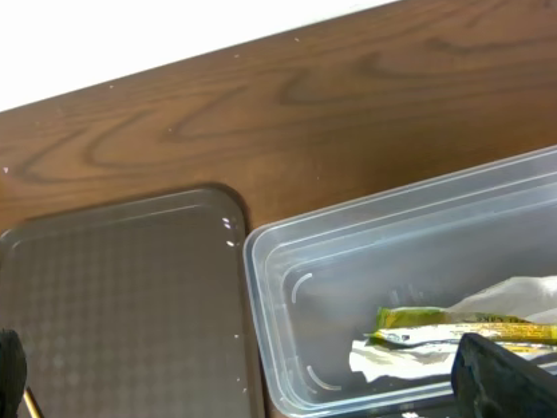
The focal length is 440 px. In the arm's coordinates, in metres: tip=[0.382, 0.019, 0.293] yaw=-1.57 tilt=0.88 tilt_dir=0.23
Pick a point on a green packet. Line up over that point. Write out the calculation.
Green packet: pixel (419, 315)
Where the gripper would land: (329, 396)
Offset right in the image: about 0.075 m
Offset up in the image: about 0.058 m
Image right, in the arm's axes = (cos(yaw), sin(yaw)) = (cos(-1.57), sin(-1.57)) = (0.001, -1.000)
Image up, in the arm's axes = (-sin(yaw), cos(yaw)) = (1.000, 0.001)
Move = offset right * image right + offset up * image up = 0.075 * (0.001, -1.000) + 0.058 * (1.000, 0.001) = (0.058, -0.075) m
New position = tip + move = (0.382, 0.019) + (0.058, -0.075) = (0.440, -0.056) m
Distance to move = sqrt(0.058^2 + (-0.075)^2) = 0.095 m
Lined up already (within 0.02 m)? 0.095 >= 0.02, so no
